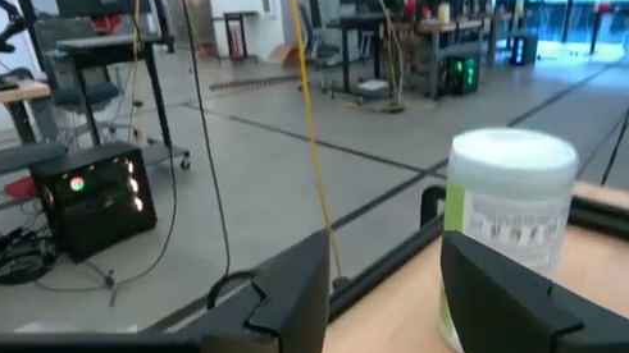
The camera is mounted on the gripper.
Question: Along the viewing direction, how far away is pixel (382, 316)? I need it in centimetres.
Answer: Approximately 46.8 cm.

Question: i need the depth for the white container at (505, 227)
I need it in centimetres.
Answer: It's 33.0 cm away.

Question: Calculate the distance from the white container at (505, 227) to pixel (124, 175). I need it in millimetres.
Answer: Roughly 2226 mm in a straight line.

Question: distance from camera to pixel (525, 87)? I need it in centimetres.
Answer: It's about 476.5 cm away.

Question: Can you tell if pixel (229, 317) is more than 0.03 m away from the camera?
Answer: yes

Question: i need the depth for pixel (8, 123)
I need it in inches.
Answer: It's about 96.7 in away.

